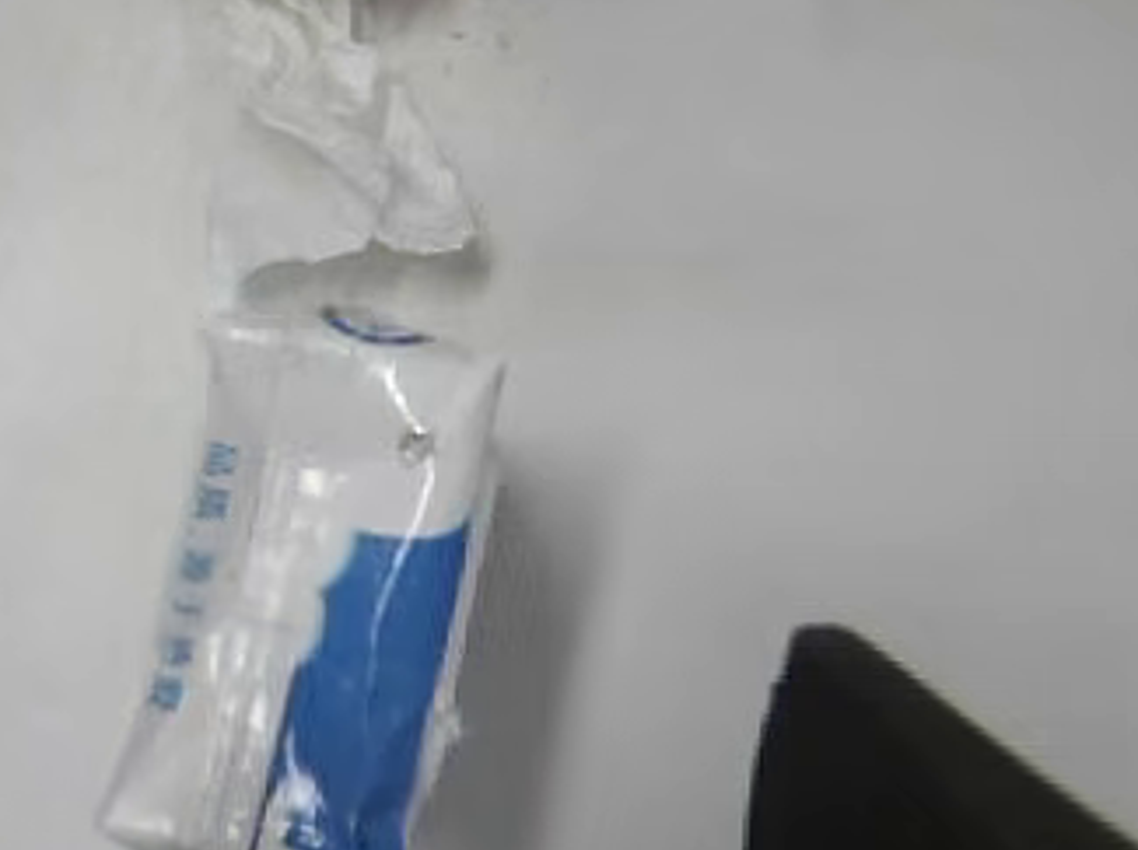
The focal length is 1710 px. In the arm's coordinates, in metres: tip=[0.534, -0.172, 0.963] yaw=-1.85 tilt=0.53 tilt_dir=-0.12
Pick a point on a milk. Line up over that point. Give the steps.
Milk: pixel (309, 610)
Where the gripper would land: (351, 705)
Offset right in the picture ≈ -0.004 m
Offset up in the picture ≈ 0.011 m
Picture right, in the arm's axes = (cos(yaw), sin(yaw)) = (cos(-1.85), sin(-1.85)) = (-0.276, -0.961)
Picture up, in the arm's axes = (-sin(yaw), cos(yaw)) = (0.961, -0.276)
Move = offset right · picture right + offset up · picture up = -0.004 · (-0.276, -0.961) + 0.011 · (0.961, -0.276) = (0.012, 0.001) m
Goal = tip + move = (0.534, -0.172) + (0.012, 0.001) = (0.546, -0.171) m
Length of the move = √(0.012² + 0.001²) = 0.012 m
Lined up before moving (within 0.02 m)? 0.012 < 0.02, so yes
